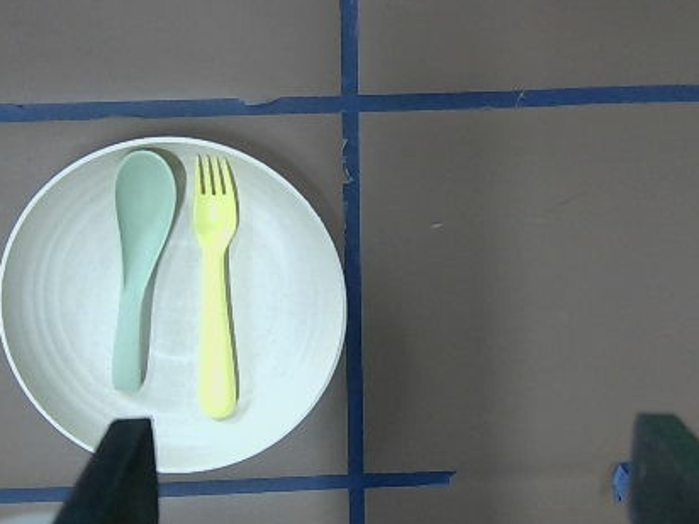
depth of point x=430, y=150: 46.4 cm
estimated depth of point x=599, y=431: 50.9 cm
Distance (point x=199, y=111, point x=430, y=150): 13.6 cm
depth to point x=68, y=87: 44.6 cm
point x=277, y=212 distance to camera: 46.6 cm
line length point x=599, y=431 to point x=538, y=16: 26.0 cm
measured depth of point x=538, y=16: 45.0 cm
